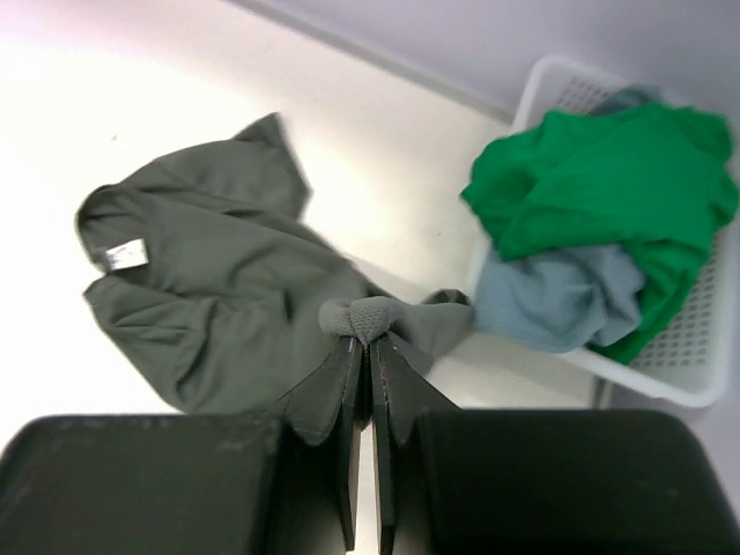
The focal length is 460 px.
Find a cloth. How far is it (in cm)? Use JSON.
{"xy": [214, 320], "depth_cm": 45.2}
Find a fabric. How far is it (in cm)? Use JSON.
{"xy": [559, 300], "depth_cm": 36.8}
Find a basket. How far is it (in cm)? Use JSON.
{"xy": [682, 369], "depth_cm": 45.1}
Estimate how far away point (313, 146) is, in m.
0.56
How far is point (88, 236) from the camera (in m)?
0.48
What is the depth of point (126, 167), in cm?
51.6
